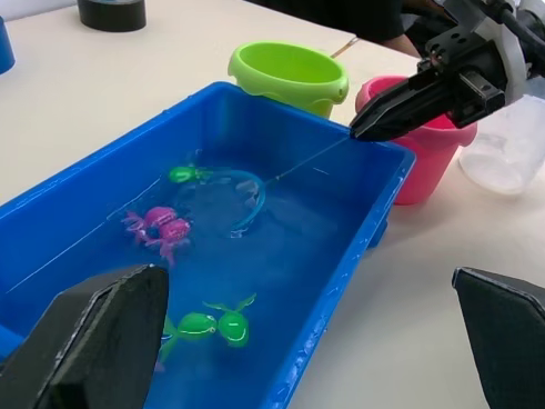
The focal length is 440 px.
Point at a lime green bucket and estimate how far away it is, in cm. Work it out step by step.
Location: (308, 88)
Endpoints: (232, 56), (347, 92)
Span in pixels = sqrt((347 - 232)^2 + (92 - 56)^2) = 121 px
True span ≈ 10.5 cm
Distance from the camera = focal length * true span / span in pixels = 440 * 10.5 / 121 = 38.2 cm
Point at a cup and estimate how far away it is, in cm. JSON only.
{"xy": [517, 136], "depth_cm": 43.5}
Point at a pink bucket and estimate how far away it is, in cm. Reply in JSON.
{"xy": [436, 141], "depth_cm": 35.3}
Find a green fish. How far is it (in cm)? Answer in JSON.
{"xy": [233, 325], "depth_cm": 26.0}
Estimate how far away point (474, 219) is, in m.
0.429
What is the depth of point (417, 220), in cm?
40.4
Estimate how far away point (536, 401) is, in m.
0.071
